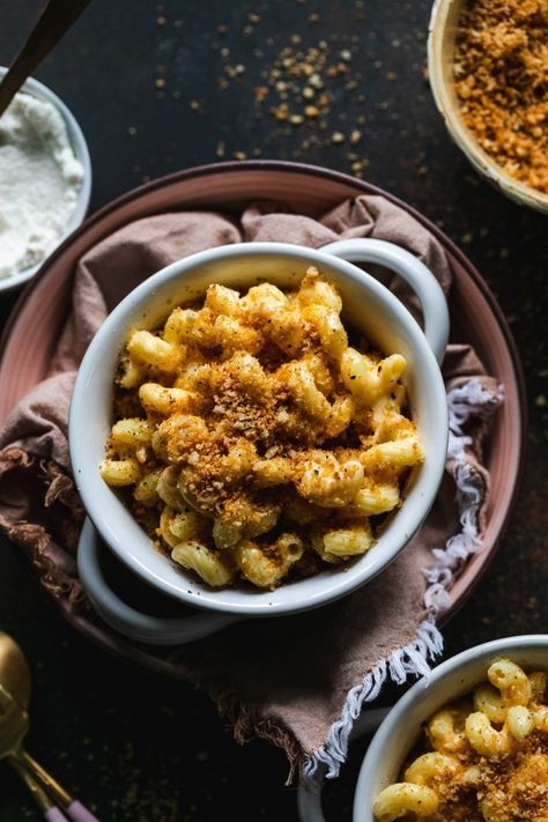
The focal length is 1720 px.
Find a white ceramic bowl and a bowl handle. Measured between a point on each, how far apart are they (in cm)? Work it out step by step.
White ceramic bowl: at (356, 312), depth ≈ 62.4 cm
Bowl handle: at (133, 615), depth ≈ 61.7 cm
Gap across the image ≈ 13.5 cm
Depth gap = 62.4 − 61.7 = 0.7 cm
Straight-line distance = √(gap across the image² + depth gap²) = √(13.5² + 0.7²) = 13.5 cm
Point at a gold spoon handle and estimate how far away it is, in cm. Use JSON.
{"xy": [44, 778], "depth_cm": 70.9}
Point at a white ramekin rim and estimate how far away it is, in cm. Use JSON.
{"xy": [124, 520], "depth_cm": 61.4}
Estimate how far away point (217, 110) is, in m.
0.744
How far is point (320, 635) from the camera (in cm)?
66.0
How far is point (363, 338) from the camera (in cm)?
63.1
